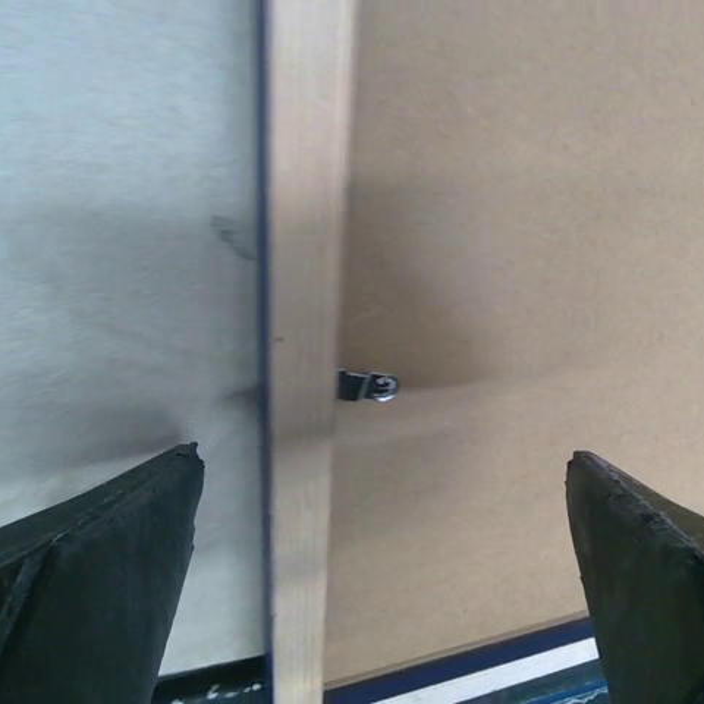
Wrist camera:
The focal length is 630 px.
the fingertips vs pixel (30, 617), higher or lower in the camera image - Higher.
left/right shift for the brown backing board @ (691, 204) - Right: 3.4 inches.
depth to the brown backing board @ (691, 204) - 7.0 inches.
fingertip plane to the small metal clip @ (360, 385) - 0.9 inches.
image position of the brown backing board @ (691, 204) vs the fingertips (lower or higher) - Higher.
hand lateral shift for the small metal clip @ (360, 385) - Left: 0.3 inches.
